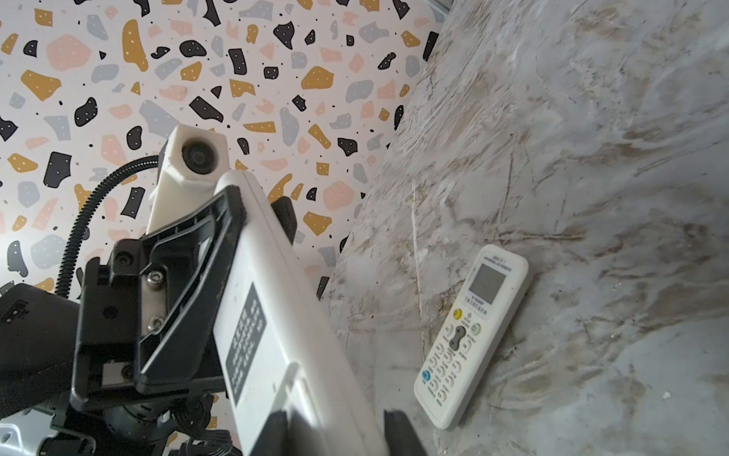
Is it the case that the spot seen at (307, 408) lies farther from the camera than the matt black label seen at (246, 344)?
Answer:
no
Pixel (20, 257) and pixel (429, 428): which is further from the camera?
Answer:
pixel (20, 257)
What's the range from the camera to pixel (44, 129)? (Unit: cm) No need to be exact.
Answer:
57
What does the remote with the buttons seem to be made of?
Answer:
It seems to be made of plastic.
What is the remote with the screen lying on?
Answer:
A marble-patterned surface
How far away does pixel (397, 310) sit from the point where this was shot? (Unit: cm) No need to be exact.
Answer:
43
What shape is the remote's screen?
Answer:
The screen is rectangular.
